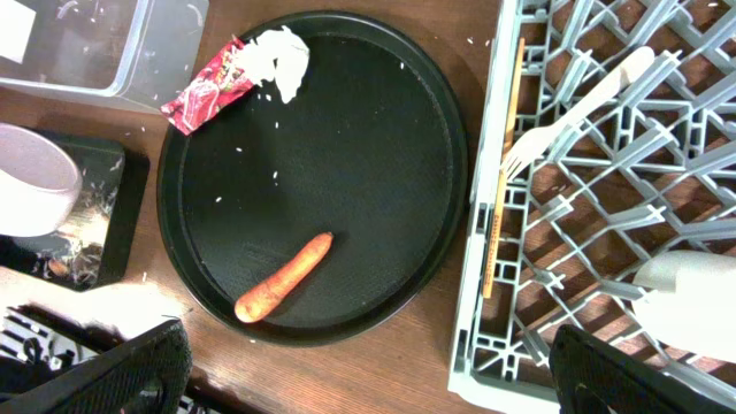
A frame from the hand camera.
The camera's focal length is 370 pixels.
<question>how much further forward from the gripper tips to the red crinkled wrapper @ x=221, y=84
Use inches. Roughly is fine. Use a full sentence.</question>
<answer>Counting only the direction the gripper points, the red crinkled wrapper @ x=221, y=84 is ahead of the jaw tips by 15 in.</answer>
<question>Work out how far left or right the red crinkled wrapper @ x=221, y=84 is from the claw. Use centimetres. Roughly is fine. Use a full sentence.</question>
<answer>The left/right displacement of the red crinkled wrapper @ x=221, y=84 relative to the tool tip is 17 cm left.</answer>
